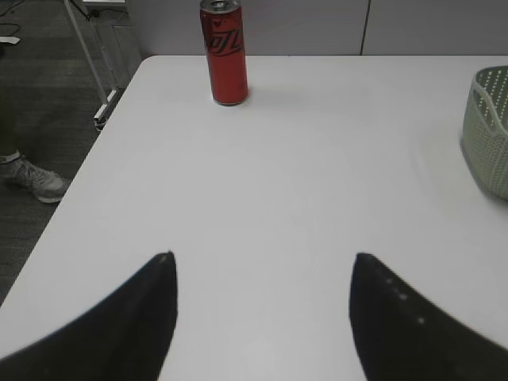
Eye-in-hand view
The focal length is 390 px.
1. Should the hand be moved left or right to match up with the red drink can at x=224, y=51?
Easy: left.
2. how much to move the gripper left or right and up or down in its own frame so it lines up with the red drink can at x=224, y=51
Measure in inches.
The gripper should go 1.8 in to the left and 2.0 in up.
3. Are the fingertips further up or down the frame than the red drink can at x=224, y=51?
The fingertips are further down in the frame.
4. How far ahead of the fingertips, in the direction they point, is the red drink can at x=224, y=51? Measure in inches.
About 17.0 in.
